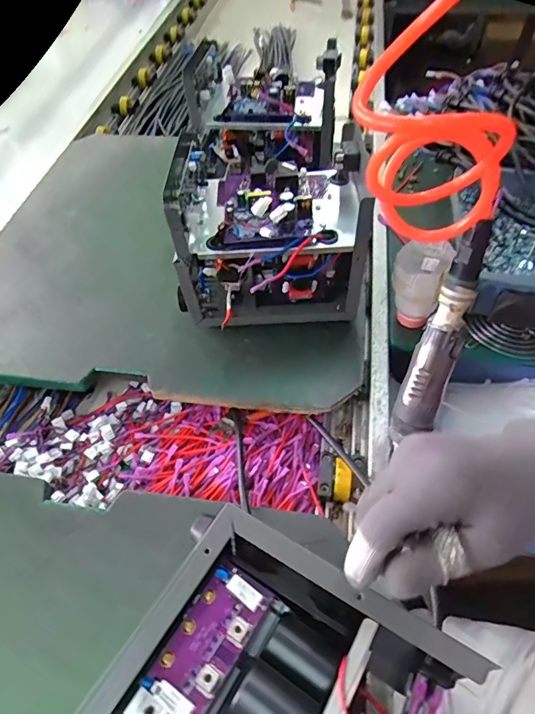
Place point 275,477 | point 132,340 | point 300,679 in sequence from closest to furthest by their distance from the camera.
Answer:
point 300,679 → point 275,477 → point 132,340

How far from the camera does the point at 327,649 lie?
0.288 metres

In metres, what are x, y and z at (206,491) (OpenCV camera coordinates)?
(-0.071, 0.158, 0.542)

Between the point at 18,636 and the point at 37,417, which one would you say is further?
the point at 37,417

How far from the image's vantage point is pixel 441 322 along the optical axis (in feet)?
1.337

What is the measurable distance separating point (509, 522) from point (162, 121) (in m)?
1.091

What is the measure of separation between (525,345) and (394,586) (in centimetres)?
43.9

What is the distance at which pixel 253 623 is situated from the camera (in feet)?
0.938

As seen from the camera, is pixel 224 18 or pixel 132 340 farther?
pixel 224 18

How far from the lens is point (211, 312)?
1.968 feet

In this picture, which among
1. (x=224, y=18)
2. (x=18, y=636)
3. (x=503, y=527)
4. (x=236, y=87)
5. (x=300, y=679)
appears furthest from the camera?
(x=224, y=18)

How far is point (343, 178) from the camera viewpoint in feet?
1.867

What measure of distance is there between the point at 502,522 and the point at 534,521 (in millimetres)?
20

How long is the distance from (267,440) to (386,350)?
18.7cm

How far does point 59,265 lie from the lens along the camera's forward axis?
2.319 ft

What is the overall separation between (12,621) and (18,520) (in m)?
0.090

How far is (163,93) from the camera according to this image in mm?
1158

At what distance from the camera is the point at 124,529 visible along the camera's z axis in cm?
45.8

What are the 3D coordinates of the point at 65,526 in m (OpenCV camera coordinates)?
(-0.200, 0.168, 0.457)

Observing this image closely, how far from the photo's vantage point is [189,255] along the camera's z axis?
19.45 inches

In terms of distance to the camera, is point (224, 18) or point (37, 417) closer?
point (37, 417)

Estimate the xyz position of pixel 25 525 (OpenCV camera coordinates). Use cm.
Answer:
(-24.0, 16.7, 45.7)

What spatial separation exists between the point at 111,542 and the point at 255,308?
0.309m
